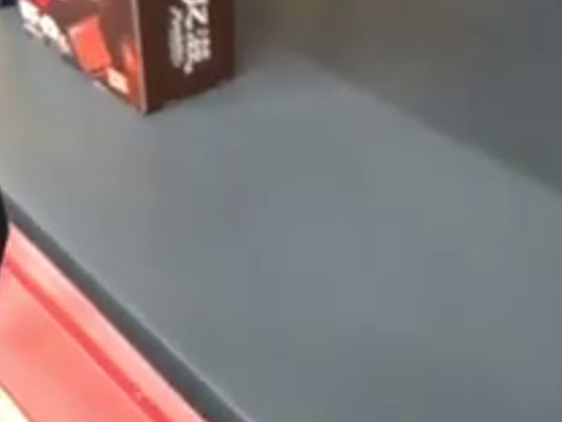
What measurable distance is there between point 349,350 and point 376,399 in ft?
0.058

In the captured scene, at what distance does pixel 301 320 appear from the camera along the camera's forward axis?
24.6 cm

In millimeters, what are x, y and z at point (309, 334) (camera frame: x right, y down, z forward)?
(8, 34, 243)

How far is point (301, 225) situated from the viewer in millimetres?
276

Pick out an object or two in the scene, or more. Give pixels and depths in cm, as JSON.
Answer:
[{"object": "grey shelf", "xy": [455, 269], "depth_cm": 26.1}]

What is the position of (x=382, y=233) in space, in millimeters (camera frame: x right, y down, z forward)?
(31, 7, 273)

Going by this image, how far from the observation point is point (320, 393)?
22.7 centimetres

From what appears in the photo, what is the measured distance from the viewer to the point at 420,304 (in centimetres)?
25.0

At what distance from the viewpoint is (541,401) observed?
0.733 ft

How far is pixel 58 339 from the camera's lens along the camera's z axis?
26.7 cm

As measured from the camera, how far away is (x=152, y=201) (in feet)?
0.943

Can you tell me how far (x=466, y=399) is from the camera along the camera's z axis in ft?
0.737
